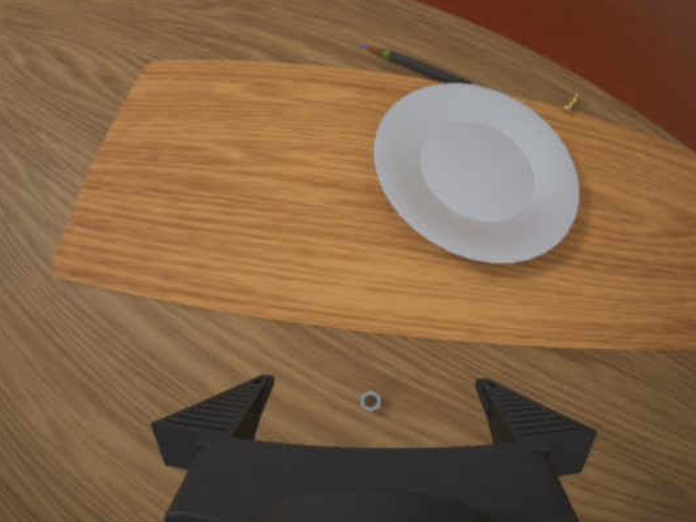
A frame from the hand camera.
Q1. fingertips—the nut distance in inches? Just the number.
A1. 3.7

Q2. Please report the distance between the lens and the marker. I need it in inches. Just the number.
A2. 14.9

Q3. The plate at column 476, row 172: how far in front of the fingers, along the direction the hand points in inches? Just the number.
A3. 7.6

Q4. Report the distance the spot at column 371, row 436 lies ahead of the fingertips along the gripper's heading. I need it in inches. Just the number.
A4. 2.4

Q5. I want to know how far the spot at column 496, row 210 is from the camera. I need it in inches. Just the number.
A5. 12.7

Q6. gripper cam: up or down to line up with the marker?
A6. up

